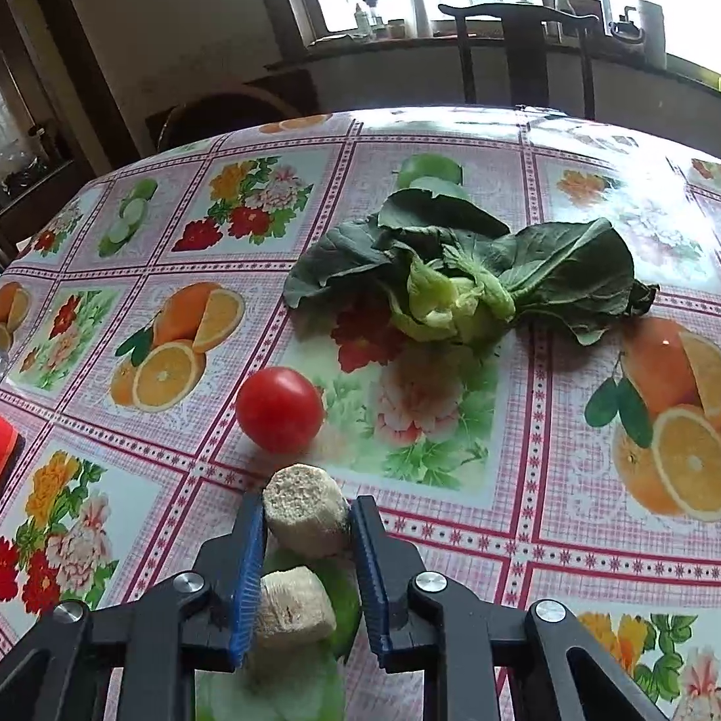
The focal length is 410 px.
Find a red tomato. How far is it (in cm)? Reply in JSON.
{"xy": [280, 410], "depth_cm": 13.3}
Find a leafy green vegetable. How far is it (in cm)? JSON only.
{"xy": [466, 277], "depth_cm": 14.5}
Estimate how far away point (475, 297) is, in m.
0.134
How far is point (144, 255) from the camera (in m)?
0.272
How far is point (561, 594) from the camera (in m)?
0.095
